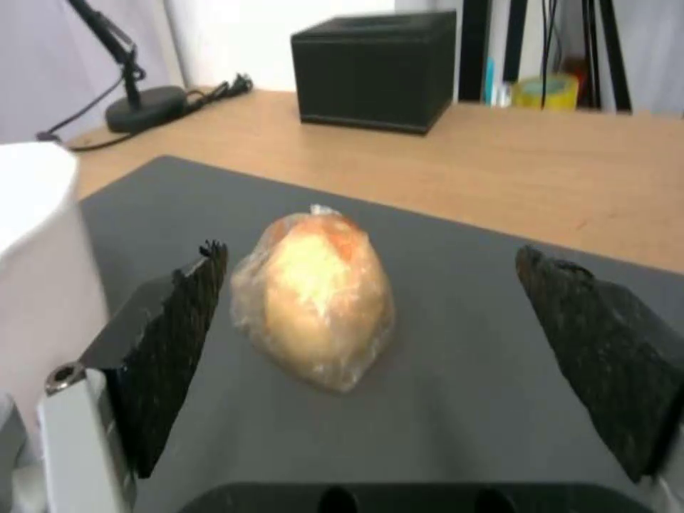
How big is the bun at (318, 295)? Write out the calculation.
True size: about 9.0 cm
Endpoints: (256, 246), (383, 346)
Size in the image = sqrt((383 - 256)^2 + (346 - 246)^2) = 162 px
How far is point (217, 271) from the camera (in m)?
0.115
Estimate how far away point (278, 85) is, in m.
0.678
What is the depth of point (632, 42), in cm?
199.6
